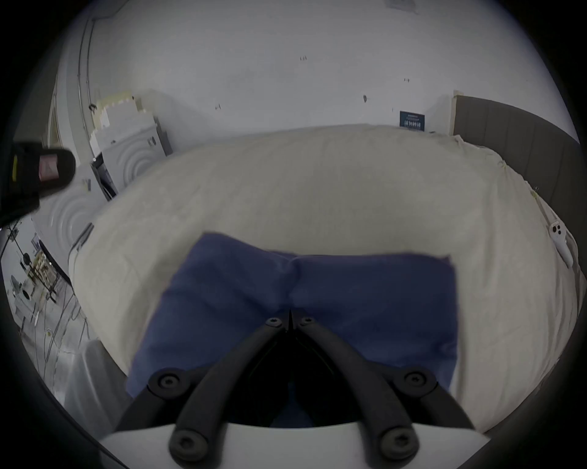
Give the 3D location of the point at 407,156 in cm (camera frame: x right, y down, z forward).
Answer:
(29.6, -20.5, 35.9)

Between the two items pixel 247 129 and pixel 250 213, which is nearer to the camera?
pixel 250 213

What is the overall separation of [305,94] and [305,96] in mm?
16

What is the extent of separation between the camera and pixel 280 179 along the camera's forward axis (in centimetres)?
32.1

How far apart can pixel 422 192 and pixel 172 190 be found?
58.5cm

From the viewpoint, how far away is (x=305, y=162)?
0.38 metres

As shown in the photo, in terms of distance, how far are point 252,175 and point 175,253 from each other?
0.23 metres

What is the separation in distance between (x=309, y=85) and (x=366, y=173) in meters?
0.91

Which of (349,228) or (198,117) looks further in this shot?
(198,117)

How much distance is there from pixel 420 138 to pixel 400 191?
552 mm

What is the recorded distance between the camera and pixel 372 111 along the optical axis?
80.3 cm

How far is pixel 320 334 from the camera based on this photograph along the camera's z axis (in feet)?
0.24

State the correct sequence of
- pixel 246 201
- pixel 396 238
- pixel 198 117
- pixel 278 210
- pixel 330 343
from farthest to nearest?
pixel 198 117 > pixel 246 201 > pixel 278 210 > pixel 396 238 > pixel 330 343

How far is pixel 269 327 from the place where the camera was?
0.08 m

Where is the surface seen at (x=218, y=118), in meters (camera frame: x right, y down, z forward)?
(-0.549, -0.849, 1.008)

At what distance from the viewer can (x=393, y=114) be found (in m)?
0.78

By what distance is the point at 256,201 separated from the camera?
276 millimetres

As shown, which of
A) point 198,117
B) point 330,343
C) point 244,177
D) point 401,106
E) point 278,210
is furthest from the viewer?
point 198,117

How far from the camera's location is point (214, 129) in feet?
3.50

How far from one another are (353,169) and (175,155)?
1.25 m

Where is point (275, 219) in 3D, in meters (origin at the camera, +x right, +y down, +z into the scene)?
(-0.024, -0.021, 0.233)

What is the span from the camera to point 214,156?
588 millimetres

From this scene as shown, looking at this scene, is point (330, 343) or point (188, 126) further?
point (188, 126)
